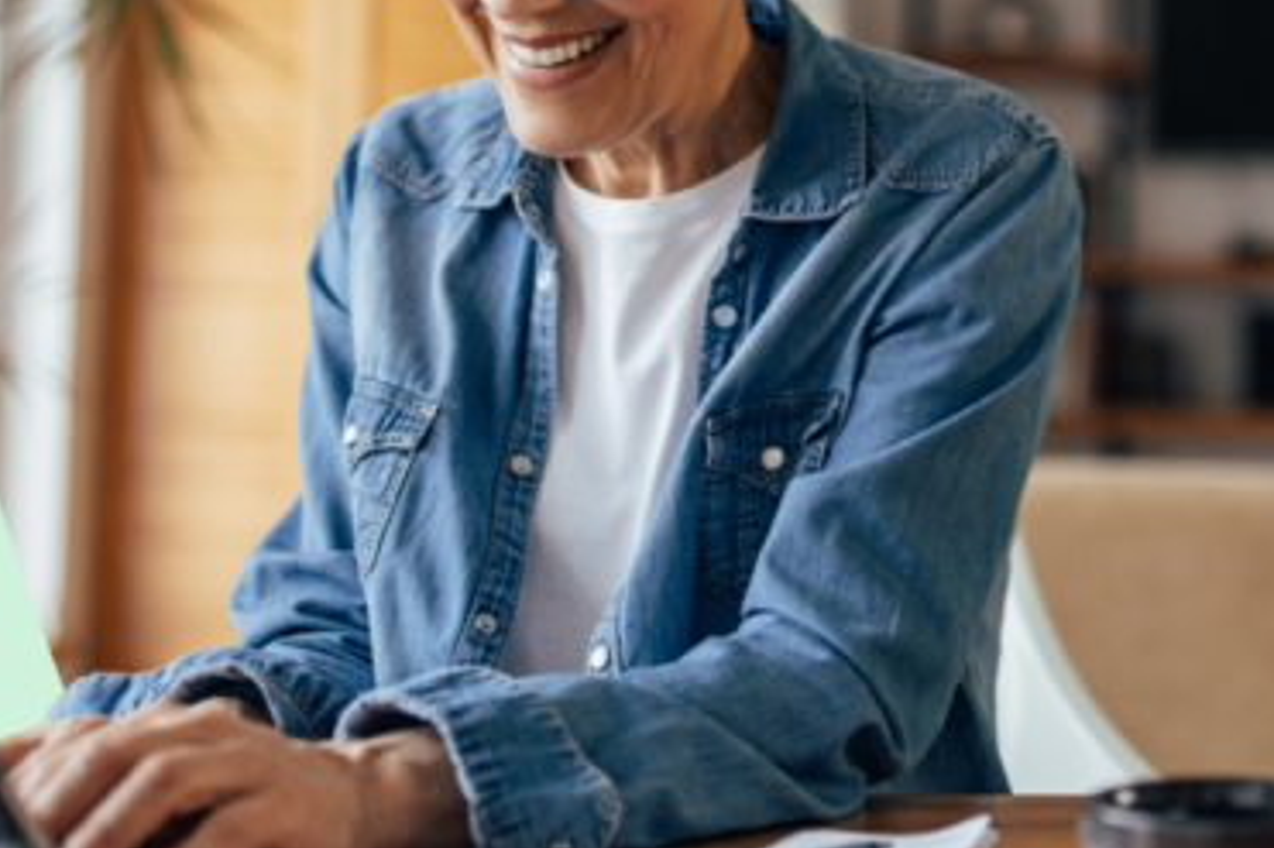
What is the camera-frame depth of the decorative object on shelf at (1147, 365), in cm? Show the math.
Edges: (1098, 369), (1184, 369)
True span parallel to the image plane ≈ 24.7 cm
Span in the image = 1184 − 1098 = 86 px
Focal length ≈ 1840 px
Depth = focal length × true span ÷ span in the image = 1840 × 24.7 ÷ 86 = 528.5 cm
